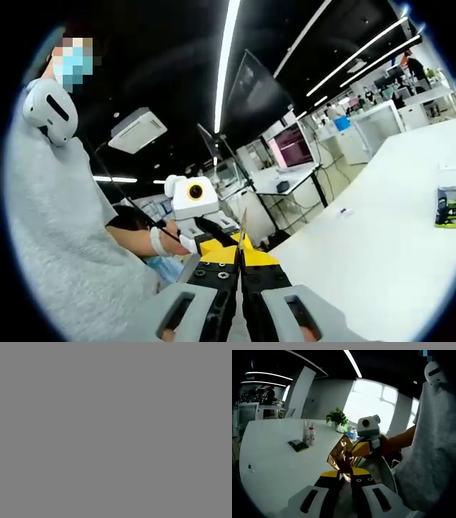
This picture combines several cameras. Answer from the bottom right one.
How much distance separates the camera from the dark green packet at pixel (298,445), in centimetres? 44.5 cm.
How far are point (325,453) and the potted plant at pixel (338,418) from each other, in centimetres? 82.8 cm.
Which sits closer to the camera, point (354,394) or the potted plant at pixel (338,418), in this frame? The potted plant at pixel (338,418).
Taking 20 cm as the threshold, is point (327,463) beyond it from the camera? Yep.
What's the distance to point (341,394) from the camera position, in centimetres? 266.7 cm.
